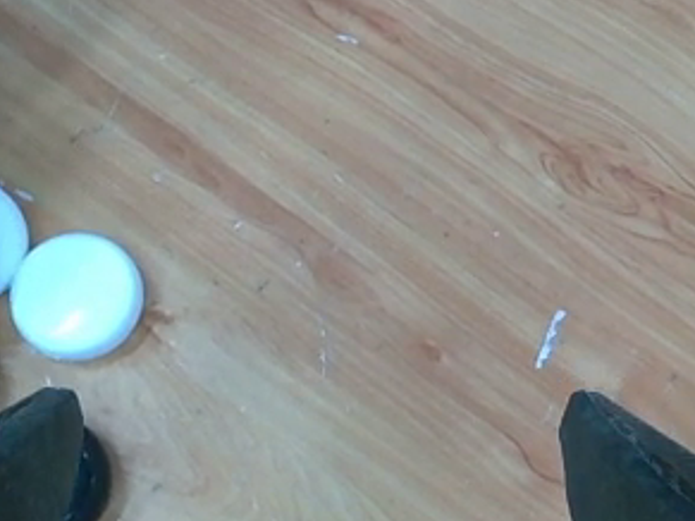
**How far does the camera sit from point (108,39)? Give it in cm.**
40.6 cm.

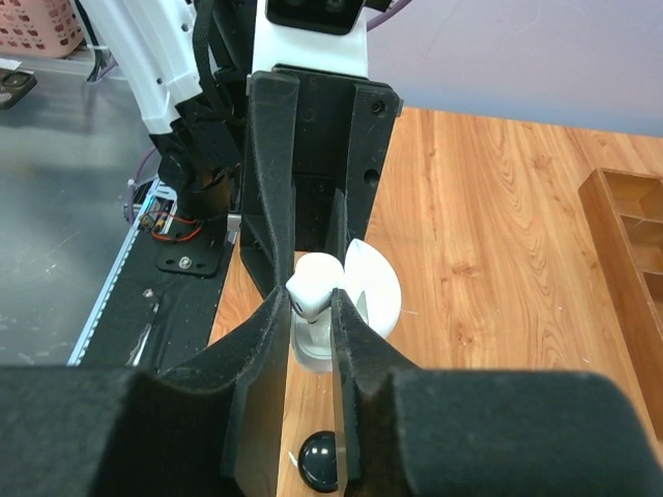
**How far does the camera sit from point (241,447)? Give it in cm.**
7.2 cm.

